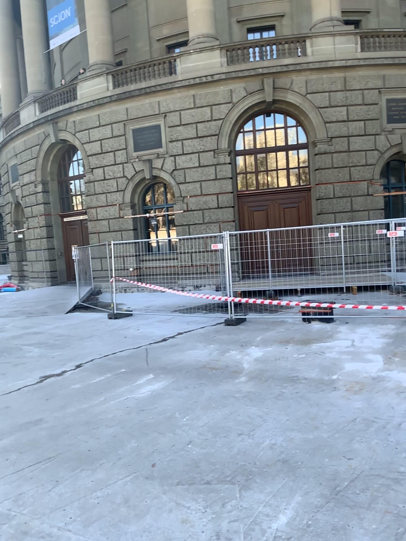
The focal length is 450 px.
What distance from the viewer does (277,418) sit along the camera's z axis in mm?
4090

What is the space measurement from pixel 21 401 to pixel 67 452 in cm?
163

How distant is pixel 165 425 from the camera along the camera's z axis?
4.07m

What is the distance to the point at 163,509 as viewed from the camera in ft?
8.96

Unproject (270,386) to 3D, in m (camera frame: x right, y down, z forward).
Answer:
(0.76, 1.36, 5.00)

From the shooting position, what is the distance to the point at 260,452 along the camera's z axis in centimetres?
343

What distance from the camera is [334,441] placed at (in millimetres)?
3551

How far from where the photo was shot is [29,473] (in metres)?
3.27

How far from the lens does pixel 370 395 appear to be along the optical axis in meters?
4.56

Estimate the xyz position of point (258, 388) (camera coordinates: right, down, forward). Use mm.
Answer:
(618, 1375, 4953)

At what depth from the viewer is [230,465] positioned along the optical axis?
10.7 feet

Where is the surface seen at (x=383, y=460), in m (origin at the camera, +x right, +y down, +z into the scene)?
(1.29, 1.41, 3.21)

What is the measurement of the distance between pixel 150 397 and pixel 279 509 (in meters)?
2.40

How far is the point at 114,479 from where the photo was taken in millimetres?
3111
